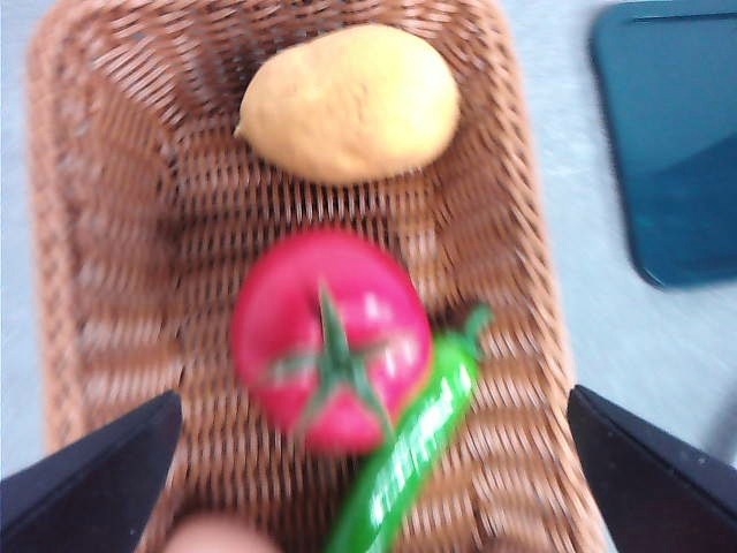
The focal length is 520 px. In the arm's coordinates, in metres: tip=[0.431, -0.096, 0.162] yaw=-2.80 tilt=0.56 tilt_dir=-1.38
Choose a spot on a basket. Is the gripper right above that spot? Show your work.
Basket: pixel (157, 207)
Spot straight below the gripper: (365, 396)
Error right in the picture ≈ -0.093 m
Error up in the picture ≈ 0.085 m
Picture right, in the arm's axes = (cos(yaw), sin(yaw)) = (cos(-2.80), sin(-2.80)) = (-0.942, -0.335)
Picture up, in the arm's axes = (-sin(yaw), cos(yaw)) = (0.335, -0.942)
Move = error right × picture right + error up × picture up = -0.093 × (-0.942, -0.335) + 0.085 × (0.335, -0.942) = (0.116, -0.049) m
Target = tip + move = (0.431, -0.096) + (0.116, -0.049) = (0.547, -0.145) m
Length of the move = √(0.116² + (-0.049)²) = 0.126 m
Lined up (within 0.02 m)? 0.126 ≥ 0.02, so no
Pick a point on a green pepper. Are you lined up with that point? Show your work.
Green pepper: pixel (389, 480)
Spot straight below the gripper: (365, 396)
Error right in the picture ≈ 0.013 m
Error up in the picture ≈ -0.036 m
Picture right, in the arm's axes = (cos(yaw), sin(yaw)) = (cos(-2.80), sin(-2.80)) = (-0.942, -0.335)
Picture up, in the arm's axes = (-sin(yaw), cos(yaw)) = (0.335, -0.942)
Move = error right × picture right + error up × picture up = 0.013 × (-0.942, -0.335) + (-0.036) × (0.335, -0.942) = (-0.024, 0.030) m
Target = tip + move = (0.431, -0.096) + (-0.024, 0.030) = (0.407, -0.066) m
Length of the move = √((-0.024)² + 0.030²) = 0.038 m
Lined up (within 0.02 m)? 0.038 ≥ 0.02, so no
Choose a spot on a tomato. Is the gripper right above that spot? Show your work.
Tomato: pixel (331, 339)
Spot straight below the gripper: (365, 396)
Error right in the picture ≈ -0.012 m
Error up in the picture ≈ 0.019 m
Picture right, in the arm's axes = (cos(yaw), sin(yaw)) = (cos(-2.80), sin(-2.80)) = (-0.942, -0.335)
Picture up, in the arm's axes = (-sin(yaw), cos(yaw)) = (0.335, -0.942)
Move = error right × picture right + error up × picture up = -0.012 × (-0.942, -0.335) + 0.019 × (0.335, -0.942) = (0.018, -0.014) m
Target = tip + move = (0.431, -0.096) + (0.018, -0.014) = (0.449, -0.110) m
Length of the move = √(0.018² + (-0.014)²) = 0.023 m
Lined up (within 0.02 m)? 0.023 ≥ 0.02, so no
